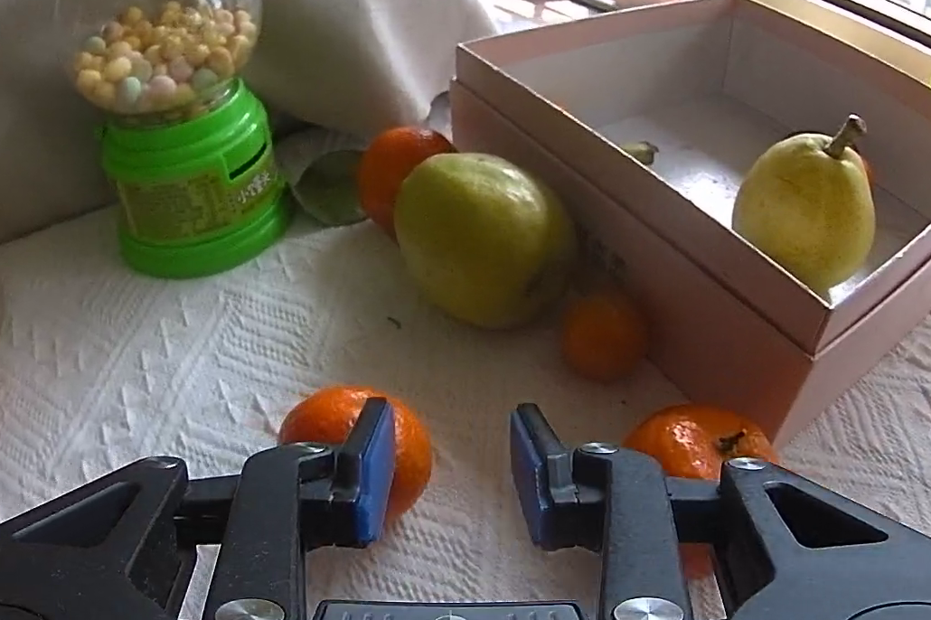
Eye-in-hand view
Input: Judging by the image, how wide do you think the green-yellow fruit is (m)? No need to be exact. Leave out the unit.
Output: 0.06
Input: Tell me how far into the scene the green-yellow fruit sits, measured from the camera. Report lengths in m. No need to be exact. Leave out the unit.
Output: 0.22
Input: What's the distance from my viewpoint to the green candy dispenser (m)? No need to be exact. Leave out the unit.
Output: 0.25
